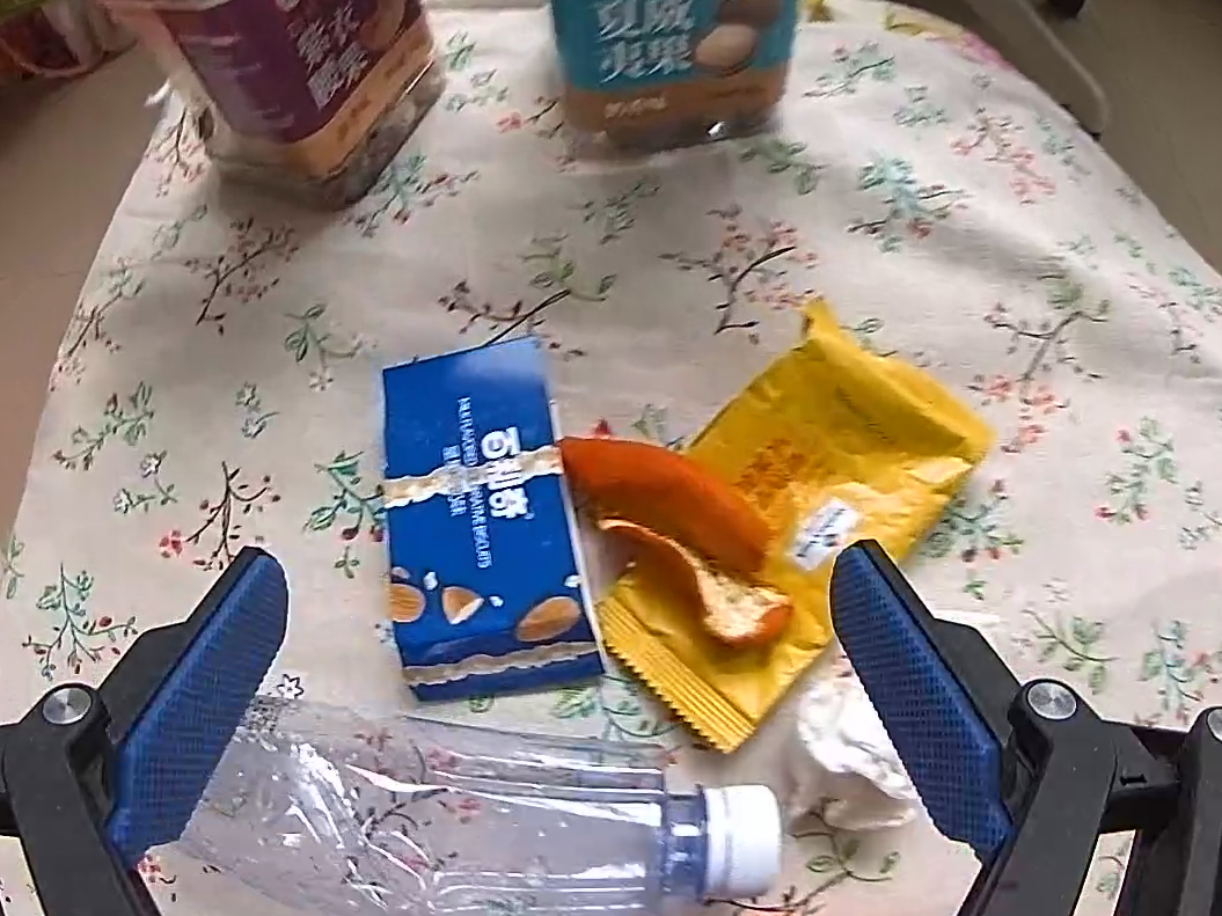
[request] Judging by the image, how wide do you think the blue box is in m?
[reply] 0.054
